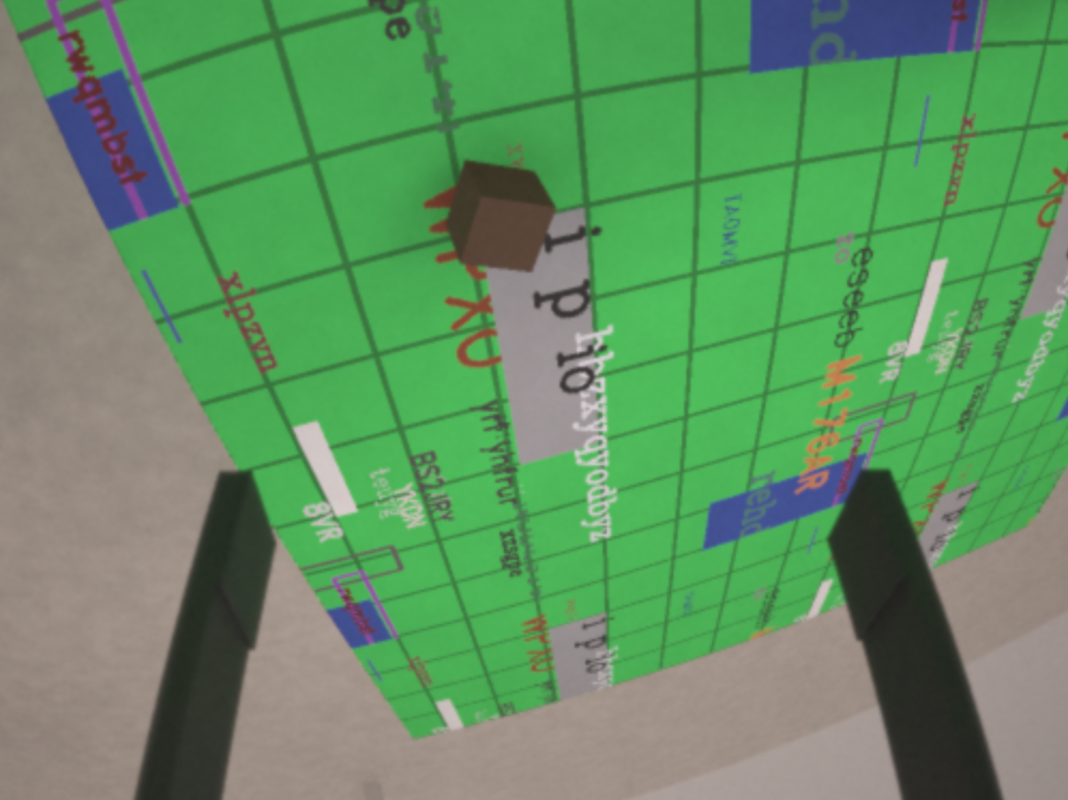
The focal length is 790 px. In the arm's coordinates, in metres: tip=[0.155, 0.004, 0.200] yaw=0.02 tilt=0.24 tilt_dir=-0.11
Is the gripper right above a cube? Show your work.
Cube: pixel (498, 217)
Spot straight below the gripper: (384, 36)
Error right in the picture ≈ 0.036 m
Error up in the picture ≈ -0.068 m
Picture right, in the arm's axes = (cos(yaw), sin(yaw)) = (cos(0.02), sin(0.02)) = (1.000, 0.020)
Picture up, in the arm's axes = (-sin(yaw), cos(yaw)) = (-0.020, 1.000)
Move = error right × picture right + error up × picture up = 0.036 × (1.000, 0.020) + (-0.068) × (-0.020, 1.000) = (0.037, -0.067) m
New position = tip + move = (0.155, 0.004) + (0.037, -0.067) = (0.192, -0.063) m
Distance to move = √(0.037² + (-0.067)²) = 0.077 m
Lined up (within 0.02 m)? 0.077 ≥ 0.02, so no
